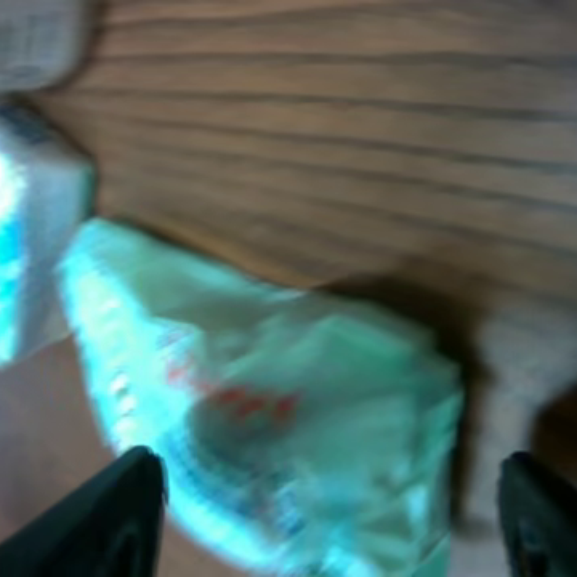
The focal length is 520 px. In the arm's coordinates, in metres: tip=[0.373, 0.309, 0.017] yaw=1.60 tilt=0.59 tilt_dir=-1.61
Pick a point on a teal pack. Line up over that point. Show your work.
Teal pack: pixel (286, 391)
Where the gripper would land: (341, 477)
Gap right in the image ~ -0.013 m
Gap up in the image ~ 0.013 m
Image right, in the arm's axes = (cos(yaw), sin(yaw)) = (cos(1.60), sin(1.60)) = (-0.029, 1.000)
Image up, in the arm's axes = (-sin(yaw), cos(yaw)) = (-1.000, -0.029)
Move = gap right * image right + gap up * image up = -0.013 * (-0.029, 1.000) + 0.013 * (-1.000, -0.029) = (-0.013, -0.013) m
Goal = tip + move = (0.373, 0.309) + (-0.013, -0.013) = (0.360, 0.296) m
Distance to move = sqrt((-0.013)**2 + (-0.013)**2) = 0.018 m
Lined up before moving (within 0.02 m)? 0.018 < 0.02, so yes
